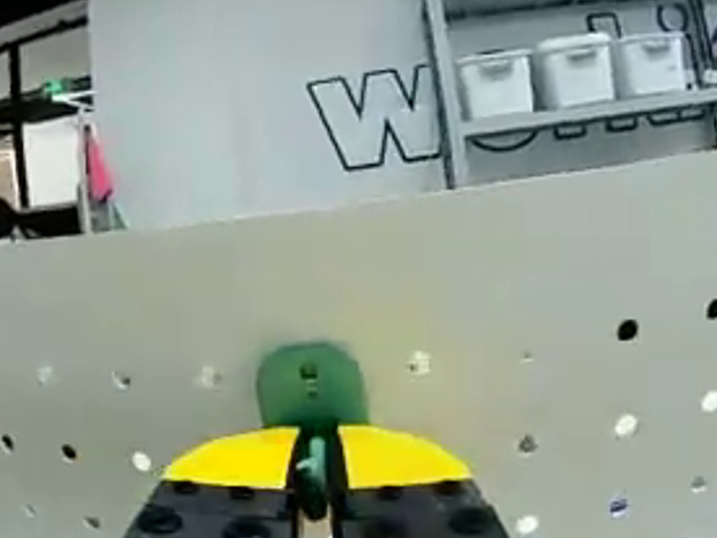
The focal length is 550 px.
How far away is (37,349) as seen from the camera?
133 millimetres

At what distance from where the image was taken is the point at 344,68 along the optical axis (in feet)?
8.21

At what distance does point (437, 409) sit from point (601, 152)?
106.33 inches

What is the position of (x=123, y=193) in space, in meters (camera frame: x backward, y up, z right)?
(-2.545, 0.350, -1.167)

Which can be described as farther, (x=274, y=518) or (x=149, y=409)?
(x=149, y=409)

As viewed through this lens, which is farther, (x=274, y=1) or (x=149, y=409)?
(x=274, y=1)

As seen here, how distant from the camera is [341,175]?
2.60 metres

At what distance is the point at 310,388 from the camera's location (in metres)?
0.12

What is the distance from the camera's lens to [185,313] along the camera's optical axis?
0.13 meters

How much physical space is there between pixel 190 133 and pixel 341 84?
0.77 metres

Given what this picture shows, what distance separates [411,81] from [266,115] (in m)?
0.72

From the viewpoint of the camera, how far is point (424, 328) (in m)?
0.12

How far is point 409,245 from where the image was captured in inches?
4.66

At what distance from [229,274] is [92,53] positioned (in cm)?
289.8

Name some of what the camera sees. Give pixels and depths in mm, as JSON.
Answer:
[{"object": "small green plastic hook assembly", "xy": [310, 383], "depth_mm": 123}]

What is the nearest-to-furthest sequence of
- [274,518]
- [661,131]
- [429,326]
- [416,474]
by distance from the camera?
[274,518] < [416,474] < [429,326] < [661,131]

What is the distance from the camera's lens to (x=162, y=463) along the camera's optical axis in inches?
5.32

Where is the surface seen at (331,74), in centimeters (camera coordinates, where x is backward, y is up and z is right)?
(-251.2, 92.8, -12.3)
